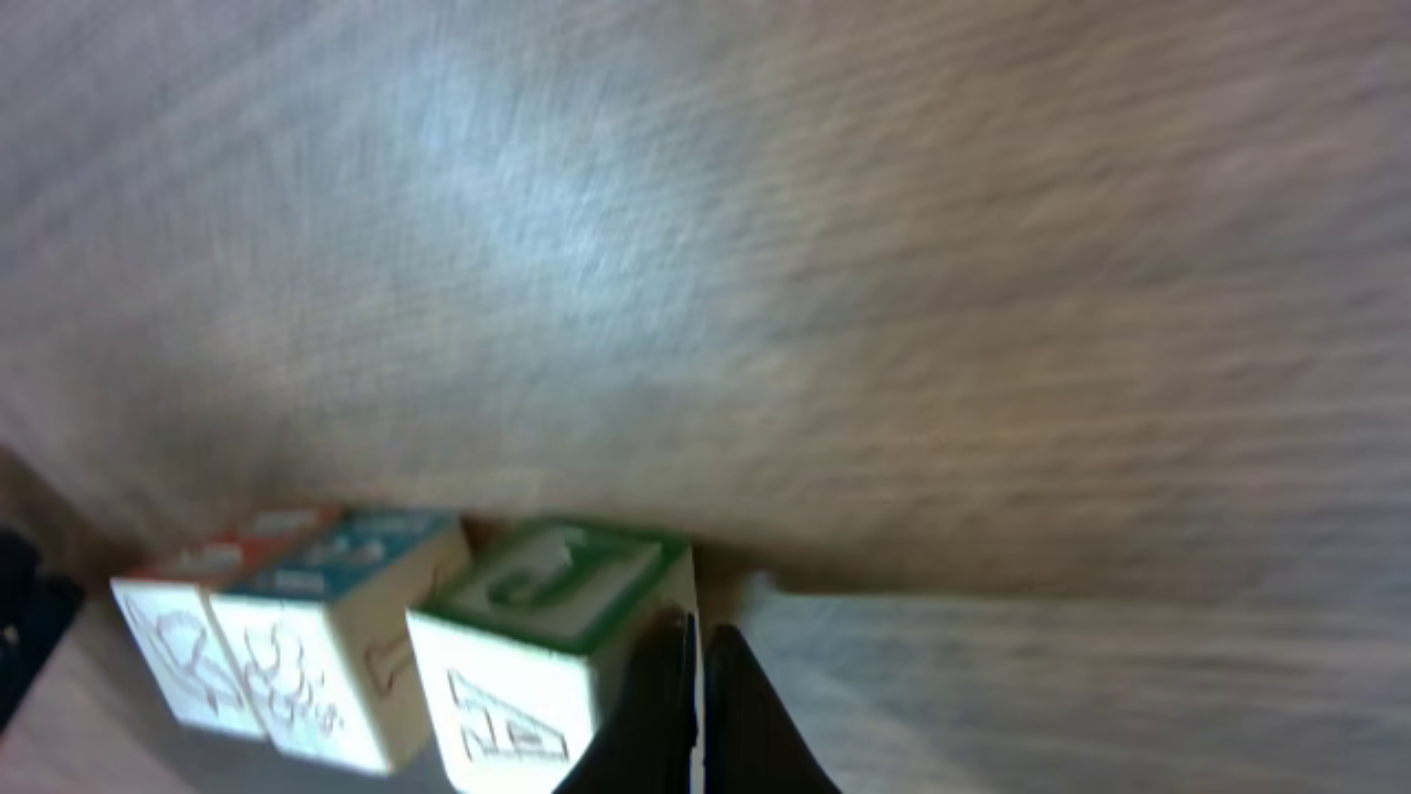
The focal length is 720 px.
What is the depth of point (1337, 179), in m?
0.065
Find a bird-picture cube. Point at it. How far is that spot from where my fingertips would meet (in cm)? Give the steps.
Where the fingertips would meet: at (697, 657), depth ≈ 9.5 cm
Bird-picture cube: at (525, 629), depth ≈ 9.4 cm
Forward = object depth - fingertip depth = 9.4 - 9.5 = -0.1 cm
Right of the fingertips ≈ -2.3 cm
Down from the fingertips ≈ -0.4 cm
Distance = √(forward² + right² + down²) = √((-0.1)² + (-2.3)² + (-0.4)²) = 2.3 cm
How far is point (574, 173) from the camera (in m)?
0.096
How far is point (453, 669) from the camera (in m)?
0.098
